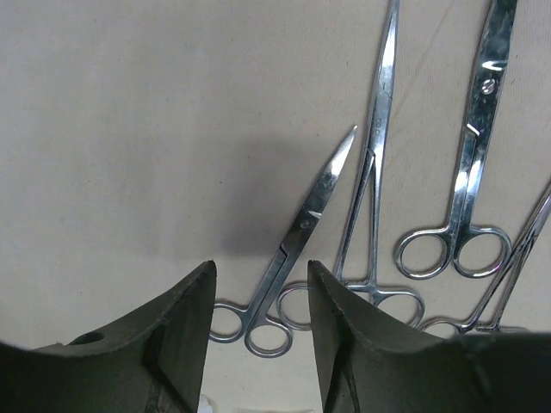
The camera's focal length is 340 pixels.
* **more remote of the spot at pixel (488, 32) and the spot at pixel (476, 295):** The spot at pixel (476, 295)
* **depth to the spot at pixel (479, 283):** 6.5 inches
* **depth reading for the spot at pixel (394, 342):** 2.5 inches
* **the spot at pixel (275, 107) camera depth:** 5.2 inches
